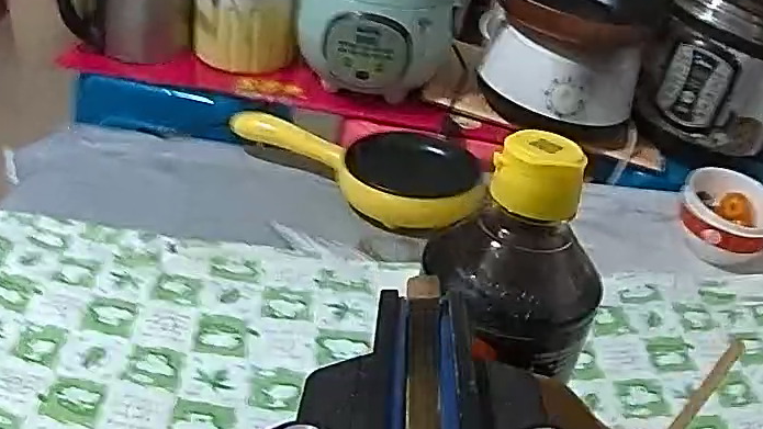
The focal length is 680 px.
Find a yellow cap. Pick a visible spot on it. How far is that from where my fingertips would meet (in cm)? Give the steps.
Where the fingertips would meet: at (422, 319), depth ≈ 13.1 cm
Yellow cap: at (539, 182), depth ≈ 23.7 cm
Forward = object depth - fingertip depth = 23.7 - 13.1 = 10.6 cm
Right of the fingertips ≈ 4.1 cm
Down from the fingertips ≈ -2.1 cm
Distance = √(forward² + right² + down²) = √(10.6² + 4.1² + (-2.1)²) = 11.6 cm
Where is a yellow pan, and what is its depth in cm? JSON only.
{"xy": [399, 170], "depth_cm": 68.6}
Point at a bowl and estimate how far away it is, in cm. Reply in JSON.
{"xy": [728, 214], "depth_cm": 69.4}
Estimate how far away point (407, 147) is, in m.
0.732
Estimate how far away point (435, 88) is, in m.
0.944
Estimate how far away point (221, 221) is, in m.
0.622
